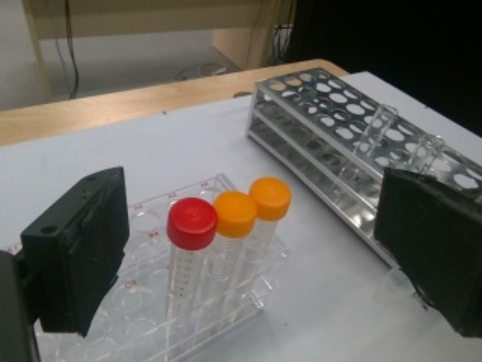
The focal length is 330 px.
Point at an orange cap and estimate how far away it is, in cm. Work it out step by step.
Location: (270, 192)
Edge pixels: (264, 178), (279, 219)
Apparent size = √((279 − 264)² + (219 − 178)²) = 44 px
Actual size ≈ 2.1 cm
Depth = focal length × actual size ÷ apparent size = 330 × 2.1 ÷ 44 = 15.8 cm
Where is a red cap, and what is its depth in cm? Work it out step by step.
Location: (193, 214)
Edge pixels: (192, 198), (192, 249)
Apparent size = 249 − 198 = 51 px
Actual size ≈ 2.2 cm
Depth = focal length × actual size ÷ apparent size = 330 × 2.2 ÷ 51 = 14.2 cm
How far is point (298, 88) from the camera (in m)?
0.35
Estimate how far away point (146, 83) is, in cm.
185.5
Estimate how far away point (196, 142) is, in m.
0.38
